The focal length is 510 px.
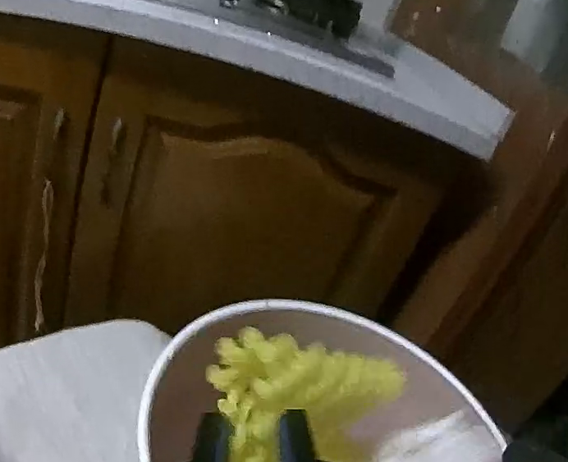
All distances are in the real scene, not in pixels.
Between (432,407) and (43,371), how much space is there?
376 millimetres

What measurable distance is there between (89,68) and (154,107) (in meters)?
0.091

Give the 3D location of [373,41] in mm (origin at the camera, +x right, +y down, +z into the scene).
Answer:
(163, -343, 860)

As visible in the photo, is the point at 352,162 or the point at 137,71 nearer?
the point at 137,71

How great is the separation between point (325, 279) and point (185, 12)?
0.400 meters

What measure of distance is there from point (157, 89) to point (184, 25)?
0.285ft

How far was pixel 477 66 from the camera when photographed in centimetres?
79.5

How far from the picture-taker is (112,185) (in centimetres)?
60.7

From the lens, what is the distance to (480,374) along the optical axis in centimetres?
66.0

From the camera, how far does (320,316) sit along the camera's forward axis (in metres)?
0.295

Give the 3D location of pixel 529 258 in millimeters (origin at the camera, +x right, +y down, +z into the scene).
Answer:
(296, 26, 562)

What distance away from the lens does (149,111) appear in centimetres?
56.7

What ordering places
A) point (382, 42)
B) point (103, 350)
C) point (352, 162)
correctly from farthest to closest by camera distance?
point (382, 42) > point (352, 162) > point (103, 350)

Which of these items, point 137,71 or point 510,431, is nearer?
point 137,71

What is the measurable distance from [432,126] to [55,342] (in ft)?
1.615

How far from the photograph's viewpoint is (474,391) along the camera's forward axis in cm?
67.7

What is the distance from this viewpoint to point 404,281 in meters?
0.811

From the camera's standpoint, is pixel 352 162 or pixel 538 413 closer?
pixel 352 162

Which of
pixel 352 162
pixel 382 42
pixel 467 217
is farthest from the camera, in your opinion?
pixel 382 42

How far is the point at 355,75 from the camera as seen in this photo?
0.557 metres

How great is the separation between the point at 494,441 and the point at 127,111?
0.503 metres

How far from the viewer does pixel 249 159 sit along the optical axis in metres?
0.611

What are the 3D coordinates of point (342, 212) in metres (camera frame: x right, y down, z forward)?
(0.076, -0.025, 0.657)
